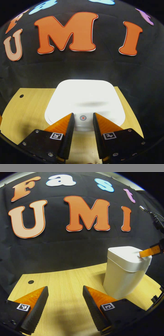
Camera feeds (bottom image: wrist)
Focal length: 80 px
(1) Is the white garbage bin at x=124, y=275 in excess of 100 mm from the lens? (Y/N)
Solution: Y
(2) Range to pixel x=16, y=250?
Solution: Pixel x=16, y=250 sits about 41.3 cm away.
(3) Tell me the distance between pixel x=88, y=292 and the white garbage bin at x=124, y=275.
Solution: The distance is about 23.3 cm.
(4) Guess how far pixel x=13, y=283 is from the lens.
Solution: I'd say 39.0 cm.
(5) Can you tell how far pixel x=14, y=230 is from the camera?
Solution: Around 34.4 cm.
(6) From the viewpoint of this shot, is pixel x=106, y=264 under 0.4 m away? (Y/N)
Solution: N
